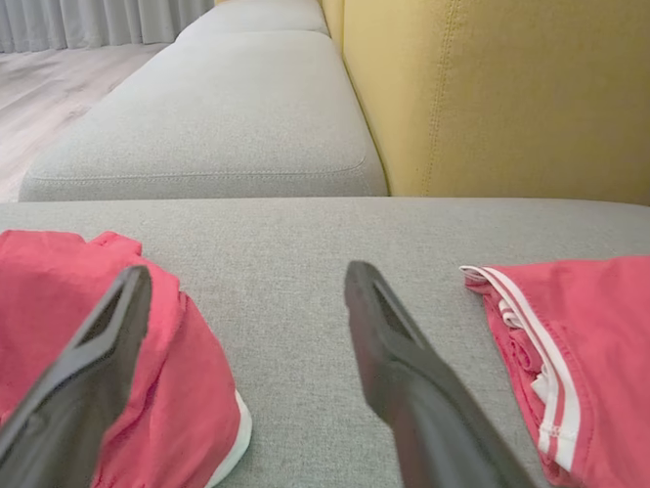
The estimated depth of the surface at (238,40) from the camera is 1.3 meters.
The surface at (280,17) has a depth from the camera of 1.9 meters.
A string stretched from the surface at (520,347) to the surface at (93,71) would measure 3.1 meters.
